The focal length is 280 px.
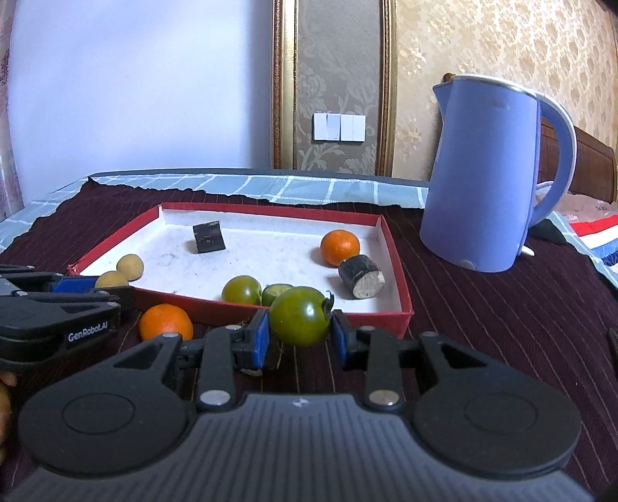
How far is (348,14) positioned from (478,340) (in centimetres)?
96.9

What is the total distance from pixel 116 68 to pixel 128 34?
140 mm

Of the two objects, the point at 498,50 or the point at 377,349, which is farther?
the point at 498,50

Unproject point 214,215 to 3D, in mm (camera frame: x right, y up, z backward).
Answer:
(-116, 41, -382)

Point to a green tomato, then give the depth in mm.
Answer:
[300,316], 127 mm

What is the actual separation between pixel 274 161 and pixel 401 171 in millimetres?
477

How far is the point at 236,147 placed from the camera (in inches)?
37.91

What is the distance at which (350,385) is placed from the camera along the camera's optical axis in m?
0.177

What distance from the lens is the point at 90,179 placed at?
23.90 inches

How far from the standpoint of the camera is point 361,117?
0.862 metres

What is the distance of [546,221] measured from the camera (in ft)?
1.312

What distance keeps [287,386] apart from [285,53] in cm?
87.9

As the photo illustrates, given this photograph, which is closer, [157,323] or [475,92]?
[157,323]

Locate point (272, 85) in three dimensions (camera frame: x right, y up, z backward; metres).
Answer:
(-0.084, 0.493, -0.793)

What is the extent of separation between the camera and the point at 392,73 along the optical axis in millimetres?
797

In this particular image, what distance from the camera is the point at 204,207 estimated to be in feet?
1.251

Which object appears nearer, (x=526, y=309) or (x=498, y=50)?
(x=526, y=309)

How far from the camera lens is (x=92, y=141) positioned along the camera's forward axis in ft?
2.874
